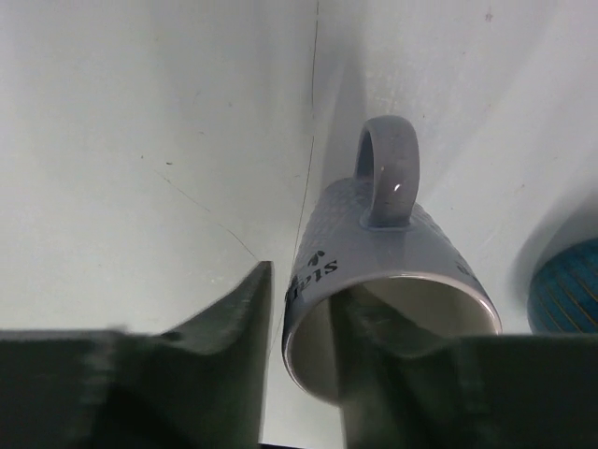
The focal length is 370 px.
Input: If this photo were printed as a transparency, would the handle @ column 389, row 150 appear on the right or left when viewed face-up?
A: right B: left
Output: A: right
Input: Using top-left origin pixel coordinates, which of the mug @ column 370, row 242 or the handle @ column 389, row 150 has the minimum vertical coordinate?
A: the handle B: the mug
Output: A: the handle
